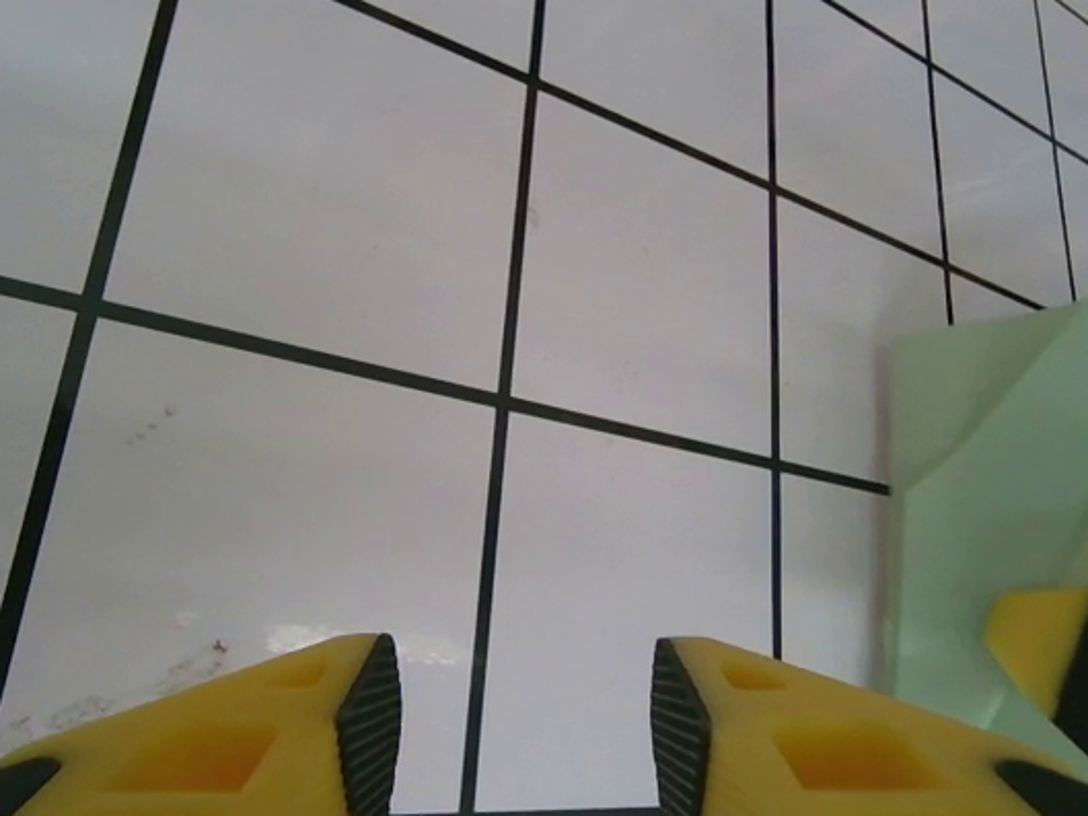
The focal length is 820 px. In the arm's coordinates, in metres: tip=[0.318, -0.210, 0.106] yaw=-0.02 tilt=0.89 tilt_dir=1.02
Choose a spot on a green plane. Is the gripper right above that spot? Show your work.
Green plane: pixel (1023, 465)
Spot straight below the gripper: (285, 642)
Gap right in the image ~ 0.243 m
Gap up in the image ~ 0.054 m
Image right, in the arm's axes = (cos(yaw), sin(yaw)) = (cos(-0.02), sin(-0.02)) = (1.000, -0.020)
Image up, in the arm's axes = (-sin(yaw), cos(yaw)) = (0.020, 1.000)
Move = gap right * image right + gap up * image up = 0.243 * (1.000, -0.020) + 0.054 * (0.020, 1.000) = (0.244, 0.049) m
New position = tip + move = (0.318, -0.210) + (0.244, 0.049) = (0.562, -0.161) m
Length of the move = sqrt(0.244**2 + 0.049**2) = 0.249 m
Lined up (within 0.02 m)? 0.249 >= 0.02, so no
